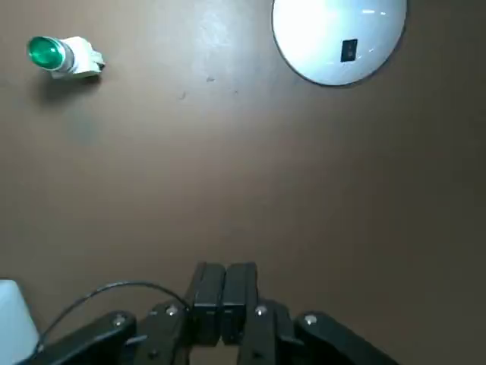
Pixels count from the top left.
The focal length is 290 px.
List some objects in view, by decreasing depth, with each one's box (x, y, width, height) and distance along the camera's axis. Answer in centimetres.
white plastic object: [273, 0, 134, 86], 30.7 cm
white plastic object: [50, 36, 56, 43], 27.3 cm

